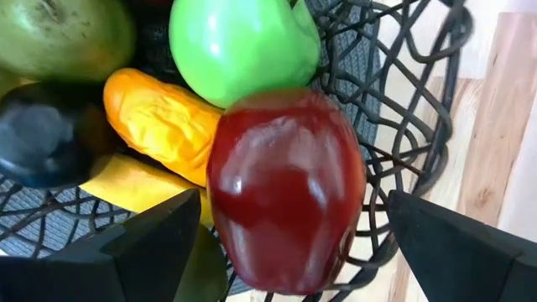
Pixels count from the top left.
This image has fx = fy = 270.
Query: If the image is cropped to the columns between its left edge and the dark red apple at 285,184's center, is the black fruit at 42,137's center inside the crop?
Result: yes
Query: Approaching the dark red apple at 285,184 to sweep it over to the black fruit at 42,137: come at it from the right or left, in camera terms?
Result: right
